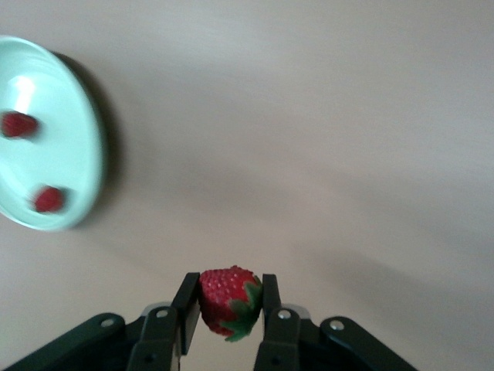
Side to side, the width of the strawberry located at (228, 302) is about 2.8 centimeters.
The camera sees the strawberry located at (228, 302) at a depth of 13.1 centimeters.
